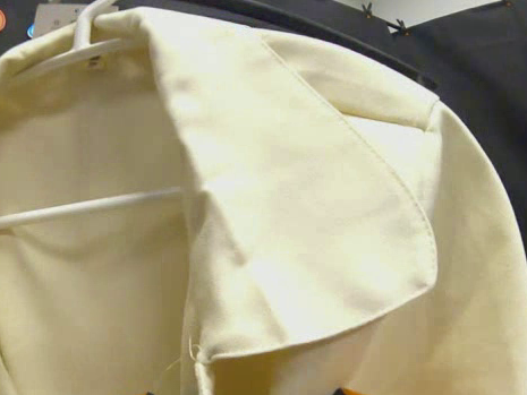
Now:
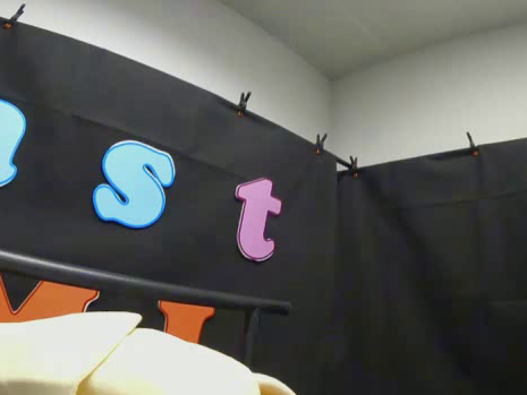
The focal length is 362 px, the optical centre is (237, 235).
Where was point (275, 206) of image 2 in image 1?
hidden
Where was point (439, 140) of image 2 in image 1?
[469, 0]
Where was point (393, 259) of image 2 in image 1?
[469, 101]
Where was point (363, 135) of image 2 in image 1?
[398, 4]
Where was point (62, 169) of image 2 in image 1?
hidden
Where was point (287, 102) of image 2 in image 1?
out of view
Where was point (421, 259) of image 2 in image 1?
[493, 97]
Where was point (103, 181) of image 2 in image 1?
hidden
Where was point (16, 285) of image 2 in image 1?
hidden
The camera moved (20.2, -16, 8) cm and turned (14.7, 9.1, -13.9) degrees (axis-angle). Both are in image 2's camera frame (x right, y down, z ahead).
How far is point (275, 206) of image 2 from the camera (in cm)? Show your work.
In image 1: hidden, so can't triangulate
Depth: about 117.8 cm
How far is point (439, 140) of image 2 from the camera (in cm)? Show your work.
In image 1: (469, 0)
Lens distortion: too large to triangulate
Depth: about 151.0 cm
